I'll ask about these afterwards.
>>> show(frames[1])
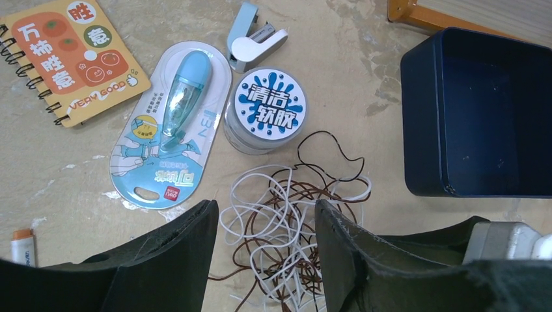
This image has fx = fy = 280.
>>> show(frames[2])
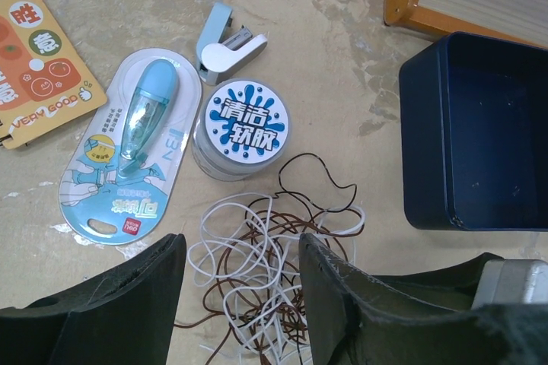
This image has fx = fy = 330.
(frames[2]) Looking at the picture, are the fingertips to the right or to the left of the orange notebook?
Right
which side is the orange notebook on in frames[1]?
Left
